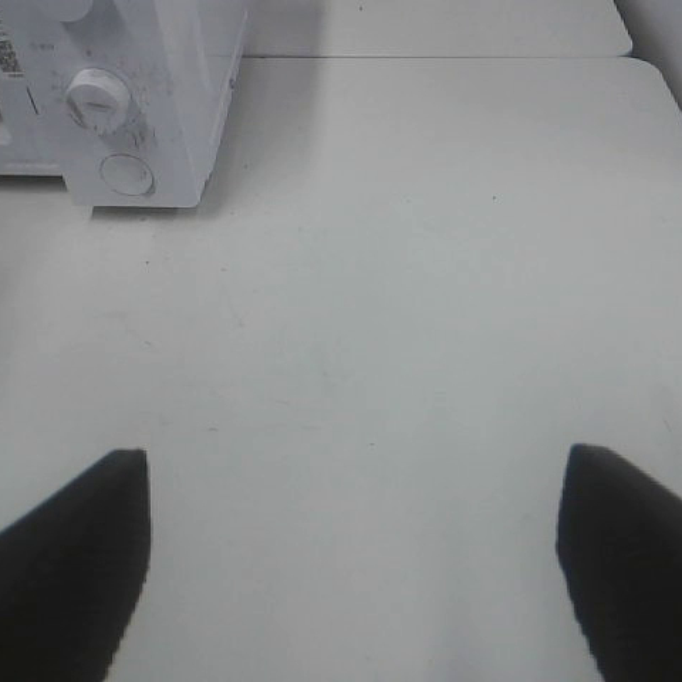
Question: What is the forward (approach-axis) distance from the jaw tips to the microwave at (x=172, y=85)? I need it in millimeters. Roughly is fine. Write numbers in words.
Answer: three hundred sixty-eight millimetres

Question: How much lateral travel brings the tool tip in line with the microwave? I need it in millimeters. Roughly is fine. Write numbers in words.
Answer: left: one hundred six millimetres

